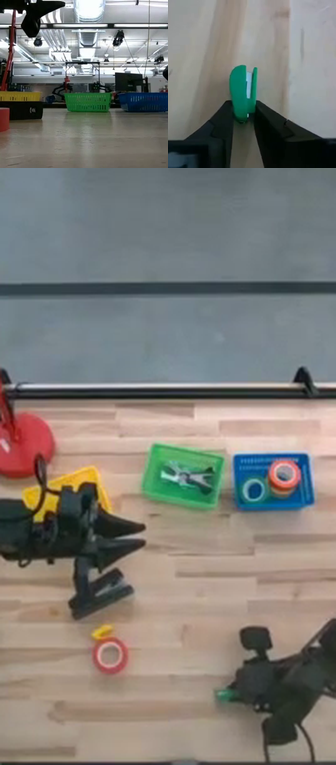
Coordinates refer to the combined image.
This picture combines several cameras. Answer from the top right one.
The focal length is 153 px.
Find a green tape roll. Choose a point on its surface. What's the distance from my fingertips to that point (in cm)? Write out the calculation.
Where the fingertips would meet: pixel (246, 109), depth ≈ 10.9 cm
Green tape roll: pixel (243, 93), depth ≈ 9.9 cm
Ahead = object depth − fingertip depth = 9.9 − 10.9 = -1.0 cm
Right of the fingertips ≈ -0.3 cm
Down from the fingertips ≈ -1.2 cm
Distance = √(ahead² + right² + down²) = √((-1.0)² + (-0.3)² + (-1.2)²) = 1.6 cm
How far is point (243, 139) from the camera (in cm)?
10.2
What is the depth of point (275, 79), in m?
0.12
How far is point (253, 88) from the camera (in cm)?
10.3
